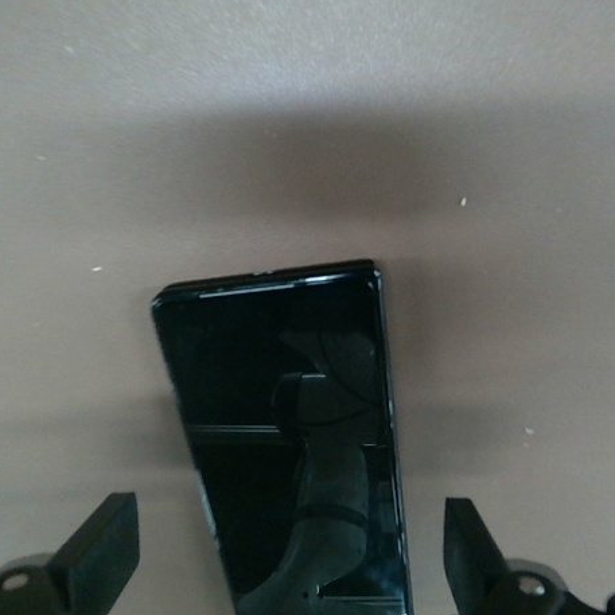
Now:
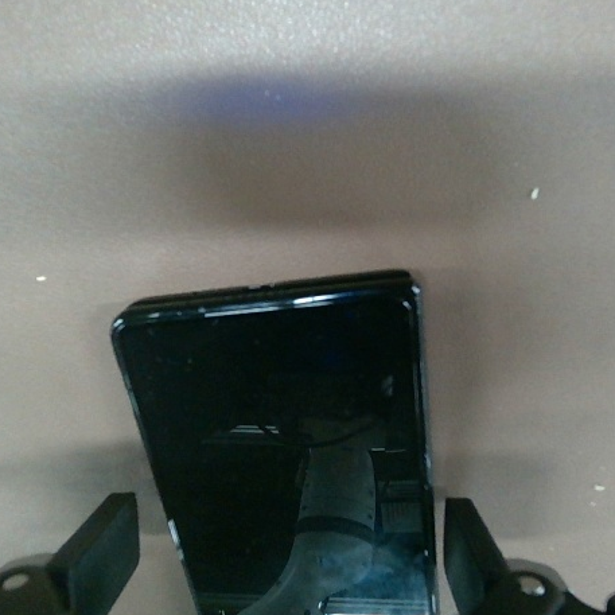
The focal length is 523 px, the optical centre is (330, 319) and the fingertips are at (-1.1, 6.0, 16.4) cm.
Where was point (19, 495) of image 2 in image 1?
[72, 445]
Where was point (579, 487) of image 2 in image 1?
[513, 431]
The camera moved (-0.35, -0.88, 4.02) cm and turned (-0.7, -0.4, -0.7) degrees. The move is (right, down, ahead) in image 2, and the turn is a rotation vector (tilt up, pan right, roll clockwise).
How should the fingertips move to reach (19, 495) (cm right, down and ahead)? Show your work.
In image 1: (72, 445)
Lens distortion: small
Without the rotation = (72, 445) rotated by (0.7, 0.4, 0.7) degrees = (76, 435)
Disparity in y = 435 − 495 = -60 px
Pixels from centre = 435 − 319 = 116 px
Depth = (focal length × move down − pixels from centre × move ahead) / disparity = (523 × (-0.88) − 116 × 4.02) / (-60) = (-460.24 − 466.32) / (-60) = -926.56 / (-60) = 15.4 cm
Right of the camera ≈ -9.3 cm
Down from the camera ≈ 5.3 cm
From the fingertips = (right, down, depth) − fingertips = (-9.3, 5.3, 15.4) − (-1.1, 6.0, 16.4) = (-8.2, -0.7, -1.0) cm
Is that point where the fingertips would close? no
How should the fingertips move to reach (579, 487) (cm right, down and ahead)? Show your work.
In image 1: (513, 431)
Lens distortion: small
Without the rotation = (513, 431) rotated by (0.7, 0.4, 0.7) degrees = (515, 427)
Disparity in x = 515 − 579 = -64 px
Pixels from centre = 515 − 330 = 185 px
Depth = (focal length × move right − pixels from centre × move ahead) / disparity = (523 × (-0.35) − 185 × 4.02) / (-64) = (-183.05 − 743.7) / (-64) = -926.75 / (-64) = 14.5 cm
Right of the camera = (x − centre x) × depth / focal length = (579 − 330) × 14.5 / 523 = 6.9 cm
Down from the camera = (y − centre y) × depth / focal length = (487 − 319) × 14.5 / 523 = 4.7 cm
From the fingertips = (right, down, depth) − fingertips = (6.9, 4.7, 14.5) − (-1.1, 6.0, 16.4) = (8.0, -1.3, -1.9) cm
Is that point where the fingertips would close? no
